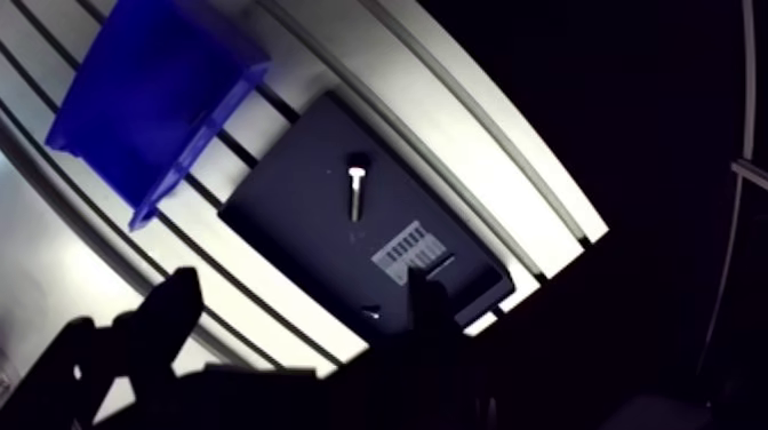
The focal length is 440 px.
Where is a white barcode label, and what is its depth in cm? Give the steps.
Position in the image: (414, 248)
Edge pixels: (387, 272), (431, 234)
Apparent size = √((431 - 387)² + (272 - 234)²) = 58 px
True size ≈ 4.8 cm
Depth = focal length · true size / apparent size = 440 · 4.8 / 58 = 36.4 cm
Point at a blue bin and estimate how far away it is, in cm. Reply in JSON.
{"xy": [172, 69], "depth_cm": 30.0}
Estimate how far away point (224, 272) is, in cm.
38.2
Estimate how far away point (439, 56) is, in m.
0.29
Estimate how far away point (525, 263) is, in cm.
36.6
